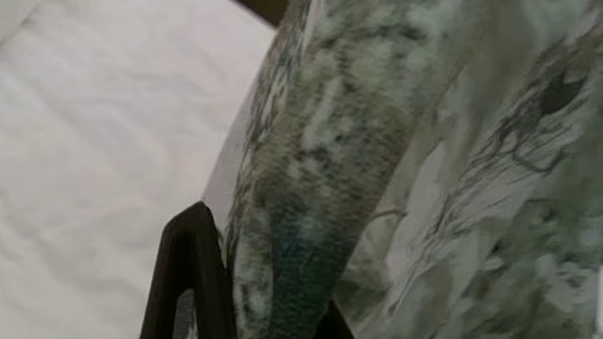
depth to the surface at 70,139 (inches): 31.1
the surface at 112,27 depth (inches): 37.1
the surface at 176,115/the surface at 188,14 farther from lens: surface at 188,14
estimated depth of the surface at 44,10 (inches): 37.4
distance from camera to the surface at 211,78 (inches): 35.2
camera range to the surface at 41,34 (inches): 35.9
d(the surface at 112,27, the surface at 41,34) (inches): 3.6
